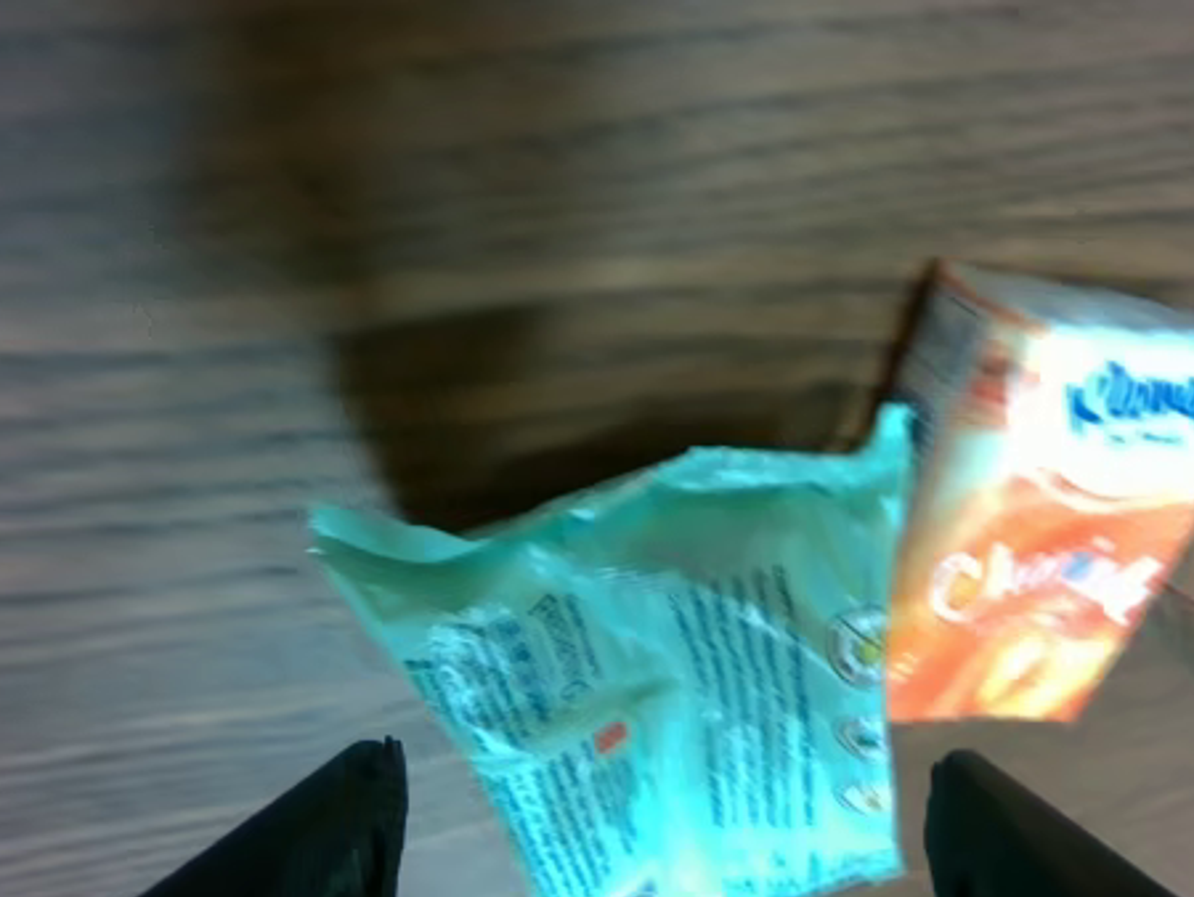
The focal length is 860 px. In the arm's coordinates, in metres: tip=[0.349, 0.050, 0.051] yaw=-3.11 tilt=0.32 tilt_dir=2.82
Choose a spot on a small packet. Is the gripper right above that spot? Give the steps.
Small packet: pixel (1089, 396)
Spot straight below the gripper: (616, 646)
Gap right in the picture ≈ 0.070 m
Gap up in the picture ≈ 0.026 m
Picture right, in the arm's axes = (cos(yaw), sin(yaw)) = (cos(-3.11), sin(-3.11)) = (-1.000, -0.032)
Picture up, in the arm's axes = (-sin(yaw), cos(yaw)) = (0.032, -1.000)
Move = gap right × picture right + gap up × picture up = 0.070 × (-1.000, -0.032) + 0.026 × (0.032, -1.000) = (-0.069, -0.028) m
New position = tip + move = (0.349, 0.050) + (-0.069, -0.028) = (0.280, 0.022) m
Length of the move = √((-0.069)² + (-0.028)²) = 0.074 m
Lined up (within 0.02 m)? 0.074 ≥ 0.02, so no
